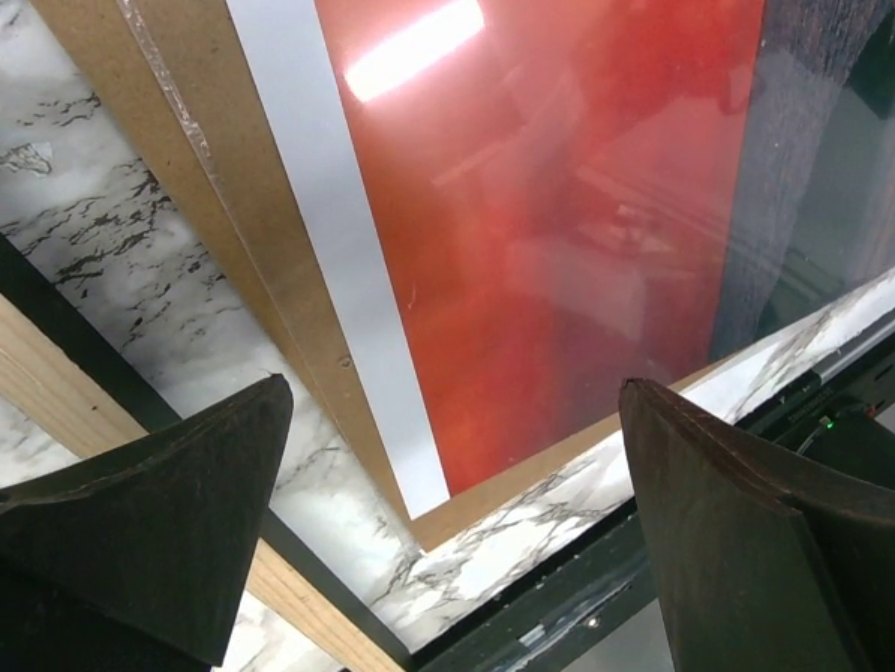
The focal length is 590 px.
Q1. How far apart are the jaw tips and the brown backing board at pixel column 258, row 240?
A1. 0.06m

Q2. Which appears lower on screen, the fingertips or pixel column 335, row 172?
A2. the fingertips

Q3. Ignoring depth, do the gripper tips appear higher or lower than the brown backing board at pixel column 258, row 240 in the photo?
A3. lower

